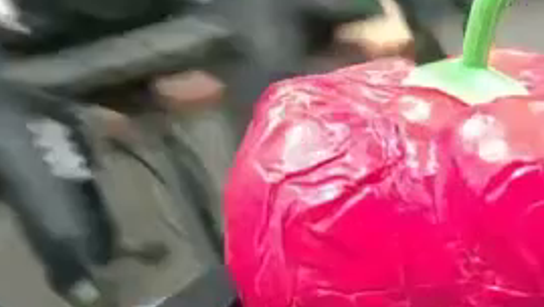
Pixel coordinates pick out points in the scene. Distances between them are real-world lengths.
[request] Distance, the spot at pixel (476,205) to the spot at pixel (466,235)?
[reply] 0.4 cm
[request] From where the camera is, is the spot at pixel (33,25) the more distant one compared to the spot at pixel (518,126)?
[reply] yes
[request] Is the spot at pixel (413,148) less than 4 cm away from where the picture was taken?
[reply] no
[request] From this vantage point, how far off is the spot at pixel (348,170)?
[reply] 7.7 cm
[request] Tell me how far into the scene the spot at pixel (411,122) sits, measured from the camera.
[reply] 7.9 cm
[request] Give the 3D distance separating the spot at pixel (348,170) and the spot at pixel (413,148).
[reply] 0.8 cm
